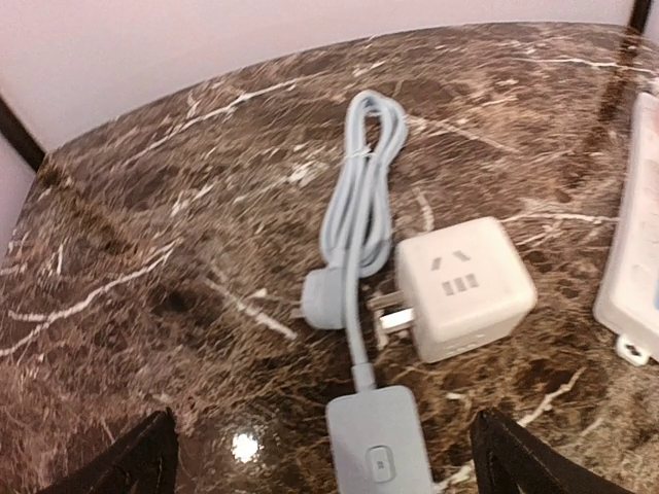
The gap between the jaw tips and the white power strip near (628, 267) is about twenty-one centimetres.
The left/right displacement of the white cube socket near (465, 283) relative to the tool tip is seven centimetres right.
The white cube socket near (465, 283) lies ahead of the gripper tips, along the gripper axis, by seven centimetres.
